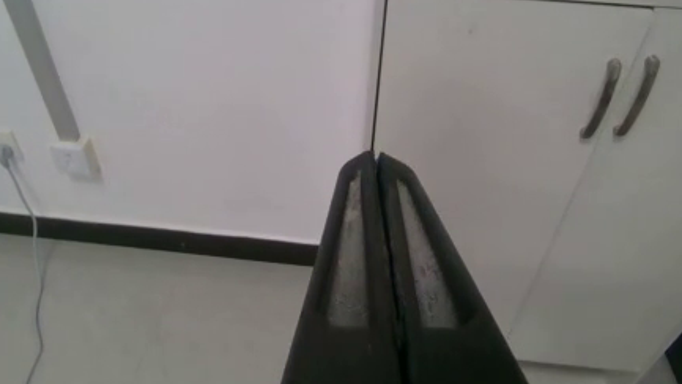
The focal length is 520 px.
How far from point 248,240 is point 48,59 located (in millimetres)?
494

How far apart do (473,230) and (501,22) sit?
0.881 ft

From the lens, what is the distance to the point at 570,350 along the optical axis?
0.82 m

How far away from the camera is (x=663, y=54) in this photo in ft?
1.56

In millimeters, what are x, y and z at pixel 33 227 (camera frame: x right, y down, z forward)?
(-667, 77, 1113)

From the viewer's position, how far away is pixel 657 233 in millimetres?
620

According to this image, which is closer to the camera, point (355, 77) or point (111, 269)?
point (355, 77)

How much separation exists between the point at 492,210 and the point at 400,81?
0.21 meters

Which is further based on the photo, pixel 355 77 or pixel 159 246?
pixel 159 246

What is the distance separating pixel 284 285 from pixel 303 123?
1.221ft

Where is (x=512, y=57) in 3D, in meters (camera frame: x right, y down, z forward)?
(0.158, -0.125, 0.483)

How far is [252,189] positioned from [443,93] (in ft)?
1.86

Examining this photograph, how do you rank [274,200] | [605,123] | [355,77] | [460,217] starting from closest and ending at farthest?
[605,123] < [460,217] < [355,77] < [274,200]

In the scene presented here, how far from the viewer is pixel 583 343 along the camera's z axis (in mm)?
800

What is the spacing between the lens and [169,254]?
1122 millimetres

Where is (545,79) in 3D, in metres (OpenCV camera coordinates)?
(0.194, -0.107, 0.496)

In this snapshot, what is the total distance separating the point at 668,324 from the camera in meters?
0.74

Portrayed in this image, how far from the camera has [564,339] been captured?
2.602 ft

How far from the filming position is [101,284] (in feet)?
3.49

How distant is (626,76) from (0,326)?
1.12m

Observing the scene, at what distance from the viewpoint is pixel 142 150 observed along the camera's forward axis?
95.8 cm

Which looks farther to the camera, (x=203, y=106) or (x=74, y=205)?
(x=74, y=205)

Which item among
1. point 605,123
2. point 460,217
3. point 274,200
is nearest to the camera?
point 605,123
